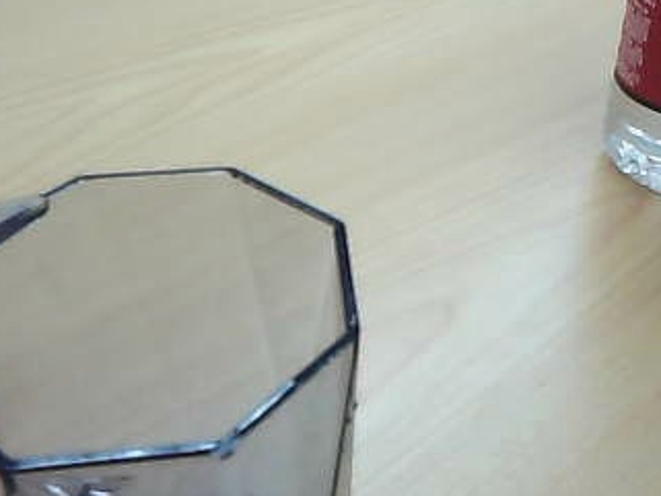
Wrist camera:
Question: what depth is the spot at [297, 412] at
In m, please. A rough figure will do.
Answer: 0.16

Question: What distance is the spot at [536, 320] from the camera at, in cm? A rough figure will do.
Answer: 31

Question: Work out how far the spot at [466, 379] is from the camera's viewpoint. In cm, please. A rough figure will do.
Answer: 29

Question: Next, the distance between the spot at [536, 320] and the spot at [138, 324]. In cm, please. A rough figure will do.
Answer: 15

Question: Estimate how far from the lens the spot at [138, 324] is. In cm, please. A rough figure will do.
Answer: 22

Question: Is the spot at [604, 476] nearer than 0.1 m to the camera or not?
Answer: No.

